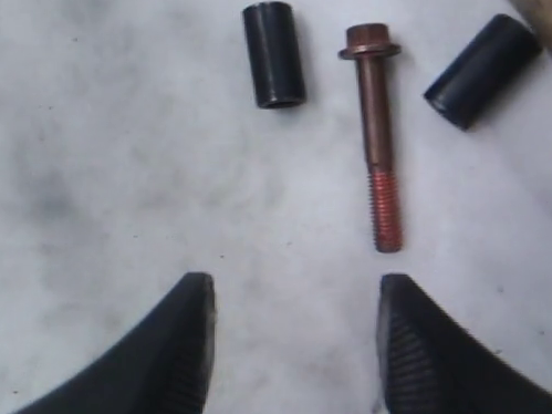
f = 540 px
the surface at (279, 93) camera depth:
7.0 inches
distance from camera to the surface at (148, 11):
8.3 inches
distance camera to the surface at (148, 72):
8.3 inches
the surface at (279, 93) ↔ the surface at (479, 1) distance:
2.8 inches
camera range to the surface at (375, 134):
6.9 inches
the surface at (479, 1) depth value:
6.7 inches
